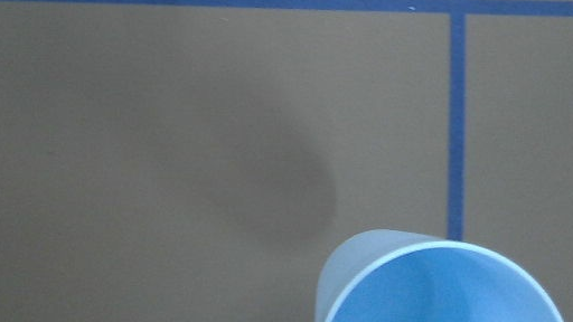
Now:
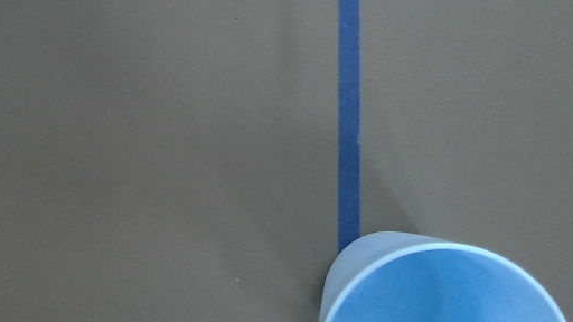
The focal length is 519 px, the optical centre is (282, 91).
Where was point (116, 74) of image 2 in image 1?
[283, 123]
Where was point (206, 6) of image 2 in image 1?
[350, 71]
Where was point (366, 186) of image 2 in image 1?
[469, 210]
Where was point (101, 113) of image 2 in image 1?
[271, 153]
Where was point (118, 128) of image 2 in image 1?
[284, 165]
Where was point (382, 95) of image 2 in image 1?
[481, 142]
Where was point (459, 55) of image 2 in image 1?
[539, 111]
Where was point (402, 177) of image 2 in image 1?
[495, 204]
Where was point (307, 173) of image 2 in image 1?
[425, 201]
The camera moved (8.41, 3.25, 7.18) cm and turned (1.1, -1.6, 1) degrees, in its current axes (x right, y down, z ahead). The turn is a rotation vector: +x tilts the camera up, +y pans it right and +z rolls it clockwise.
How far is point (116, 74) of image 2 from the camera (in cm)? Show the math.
Same point in image 1: (283, 123)
Lens distortion: small
Without the rotation = (283, 123) rotated by (-1.1, 1.6, -1) degrees = (298, 133)
Disparity in x = 298 − 116 = 182 px
Pixels from centre = 298 − 282 = 16 px
Depth = (focal length × move right − pixels from centre × move ahead) / disparity = (519 × 8.41 − 16 × 7.18) / 182 = (4364.79 − 114.88) / 182 = 4249.91 / 182 = 23.4 cm
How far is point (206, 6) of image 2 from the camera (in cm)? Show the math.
Same point in image 1: (350, 71)
Lens distortion: small
Without the rotation = (350, 71) rotated by (-1.1, 1.6, -1) degrees = (364, 80)
Disparity in x = 364 − 206 = 158 px
Pixels from centre = 364 − 282 = 82 px
Depth = (focal length × move right − pixels from centre × move ahead) / disparity = (519 × 8.41 − 82 × 7.18) / 158 = (4364.79 − 588.76) / 158 = 3776.03 / 158 = 23.9 cm
